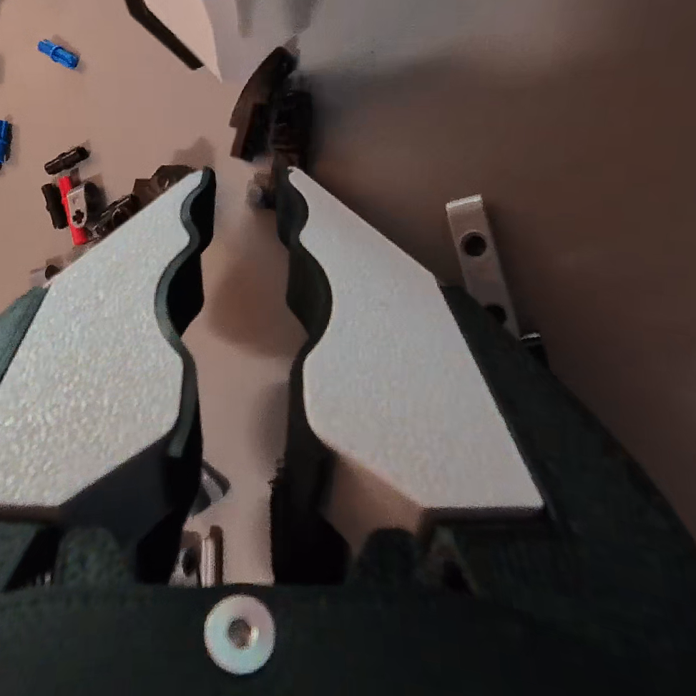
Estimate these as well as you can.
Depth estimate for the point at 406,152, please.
Looks like 145 millimetres.
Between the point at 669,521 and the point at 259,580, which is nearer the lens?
The point at 669,521 is closer to the camera.
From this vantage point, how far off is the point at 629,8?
Maybe 127 millimetres.
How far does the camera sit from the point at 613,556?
70 millimetres or so.
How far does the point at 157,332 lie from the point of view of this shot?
Roughly 83 millimetres from the viewpoint.
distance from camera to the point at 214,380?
It's roughly 169 millimetres from the lens.
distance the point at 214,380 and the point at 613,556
120 millimetres or so.
